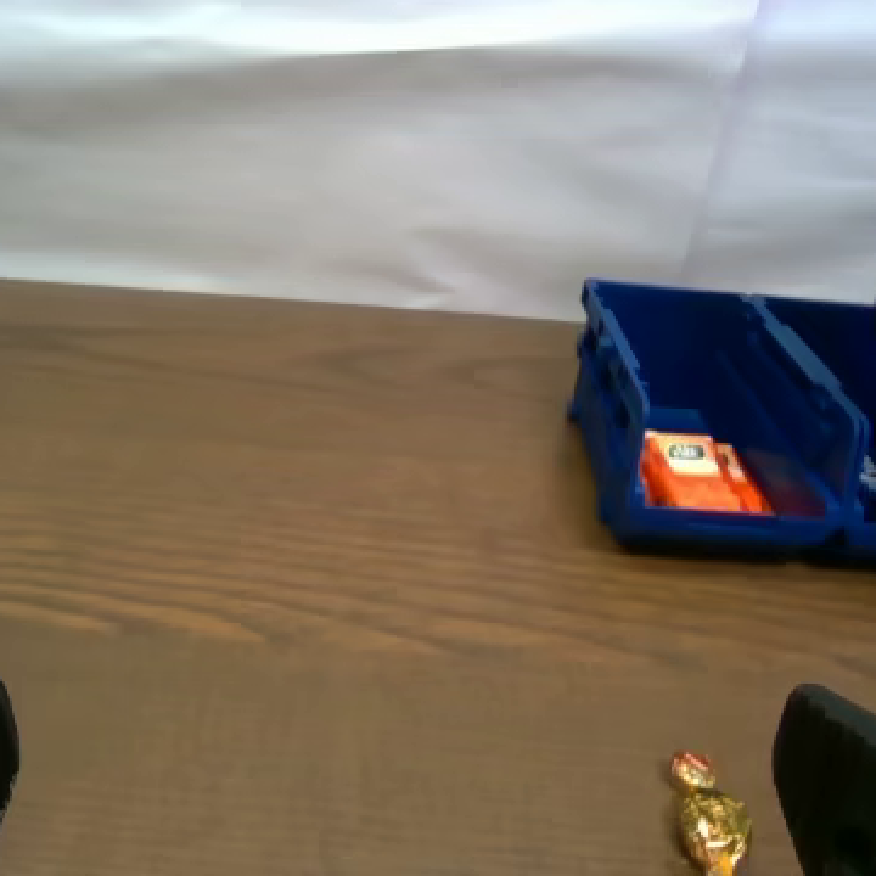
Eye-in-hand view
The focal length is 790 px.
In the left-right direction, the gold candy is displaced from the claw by 10.0cm right.
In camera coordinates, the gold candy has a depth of 25.2cm.
